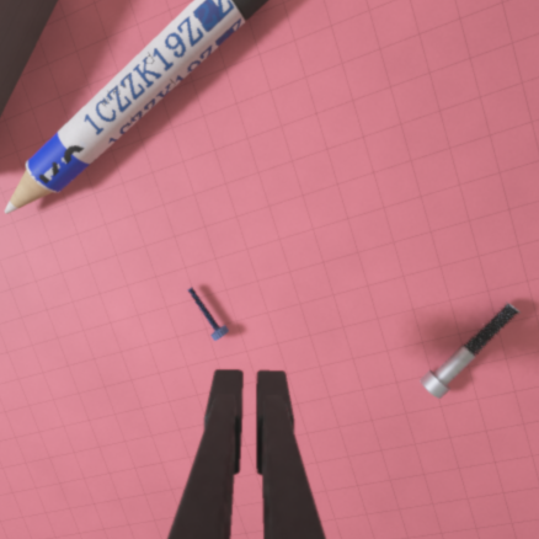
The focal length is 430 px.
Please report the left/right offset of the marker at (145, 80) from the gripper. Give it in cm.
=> 3.6 centimeters left
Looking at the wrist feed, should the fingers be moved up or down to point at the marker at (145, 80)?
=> up
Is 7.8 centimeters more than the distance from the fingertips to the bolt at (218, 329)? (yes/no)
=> yes
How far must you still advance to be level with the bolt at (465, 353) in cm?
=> about 3.0 centimeters
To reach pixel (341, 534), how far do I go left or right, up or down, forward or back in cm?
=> 3.8 centimeters right, 8.4 centimeters down, 4.6 centimeters forward
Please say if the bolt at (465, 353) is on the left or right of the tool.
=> right
